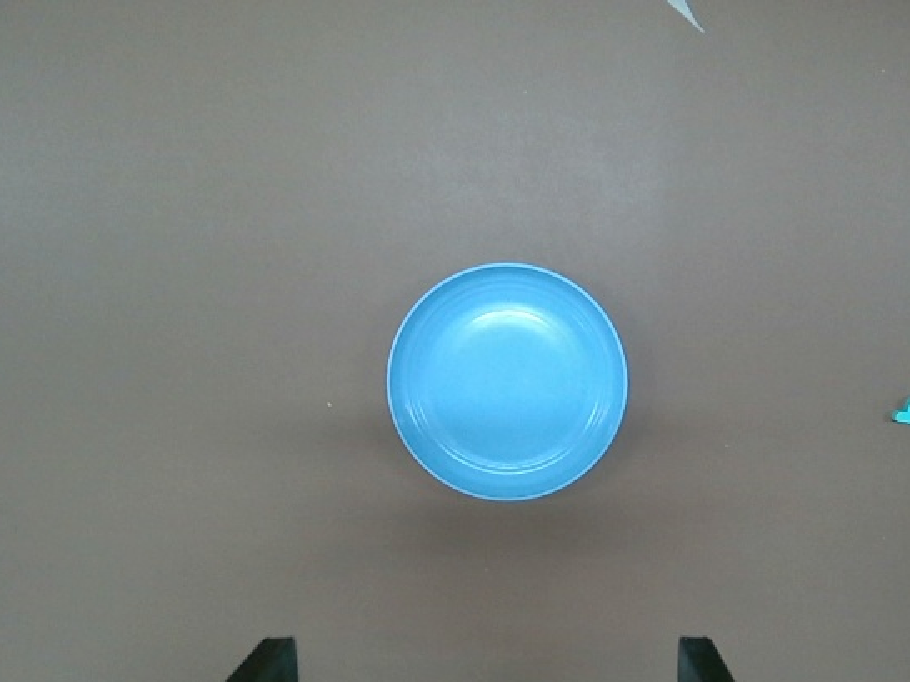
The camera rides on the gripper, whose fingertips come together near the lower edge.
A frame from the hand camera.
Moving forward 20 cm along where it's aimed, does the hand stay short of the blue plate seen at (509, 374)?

Yes.

